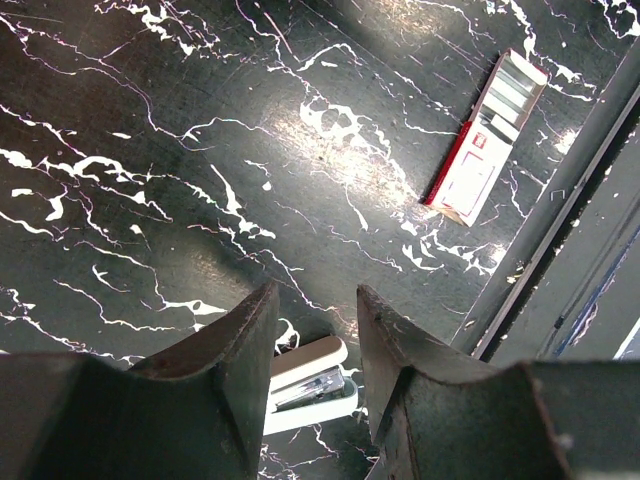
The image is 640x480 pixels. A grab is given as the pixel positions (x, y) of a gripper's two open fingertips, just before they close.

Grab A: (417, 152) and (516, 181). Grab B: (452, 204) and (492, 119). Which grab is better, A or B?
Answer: A

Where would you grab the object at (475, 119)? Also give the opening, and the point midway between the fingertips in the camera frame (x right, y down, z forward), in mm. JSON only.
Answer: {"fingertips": [[451, 119], [513, 159]], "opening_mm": 62, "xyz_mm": [122, -78, 291]}

